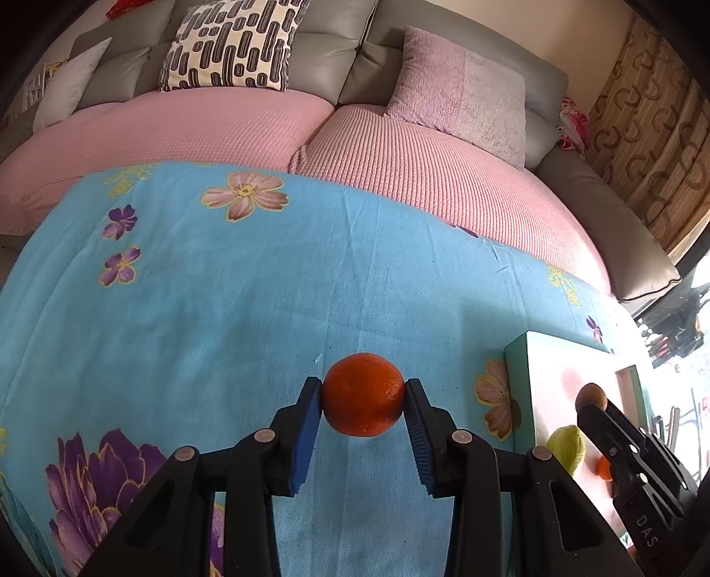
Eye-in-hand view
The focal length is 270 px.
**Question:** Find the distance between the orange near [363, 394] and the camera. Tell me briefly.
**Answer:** Maybe 11 cm.

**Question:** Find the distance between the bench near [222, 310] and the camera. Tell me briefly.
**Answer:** Maybe 17 cm.

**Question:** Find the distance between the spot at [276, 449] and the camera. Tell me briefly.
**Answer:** Maybe 7 cm.

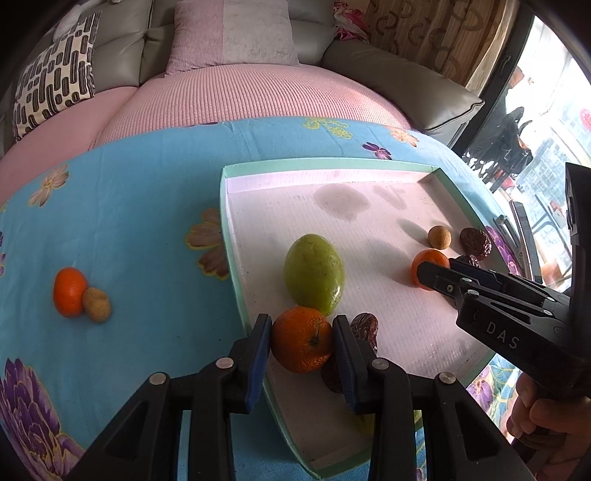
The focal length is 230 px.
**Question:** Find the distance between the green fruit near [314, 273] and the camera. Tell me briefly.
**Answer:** Maybe 13 cm.

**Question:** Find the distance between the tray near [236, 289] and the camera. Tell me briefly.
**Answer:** Maybe 12 cm.

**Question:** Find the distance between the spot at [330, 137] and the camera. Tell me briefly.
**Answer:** Maybe 29 cm.

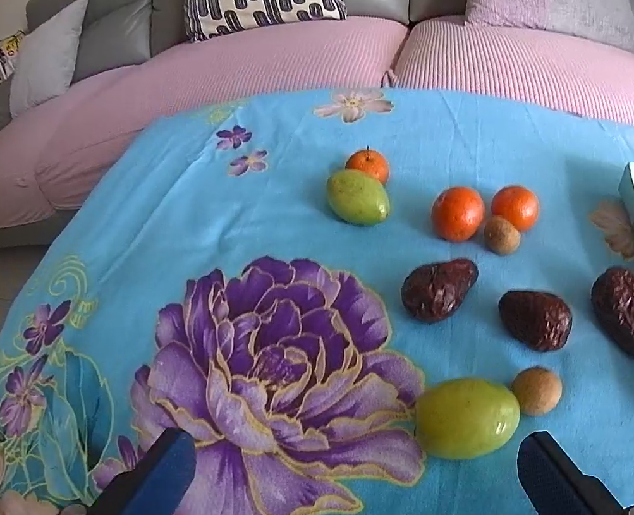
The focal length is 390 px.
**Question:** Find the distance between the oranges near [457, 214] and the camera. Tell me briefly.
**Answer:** Maybe 25 cm.

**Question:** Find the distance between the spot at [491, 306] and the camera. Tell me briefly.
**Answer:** Maybe 22 cm.

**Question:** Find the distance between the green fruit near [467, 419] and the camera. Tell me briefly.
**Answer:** Maybe 15 cm.

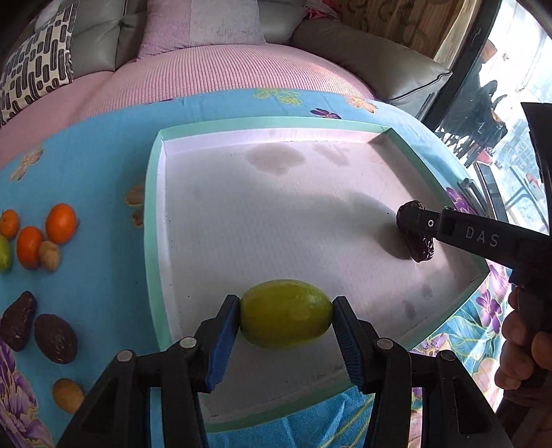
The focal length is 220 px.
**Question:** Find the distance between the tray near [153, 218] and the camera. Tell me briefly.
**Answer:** Maybe 13 cm.

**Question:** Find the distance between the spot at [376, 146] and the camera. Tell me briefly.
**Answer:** Maybe 28 cm.

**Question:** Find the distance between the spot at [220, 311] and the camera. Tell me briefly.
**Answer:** Maybe 10 cm.

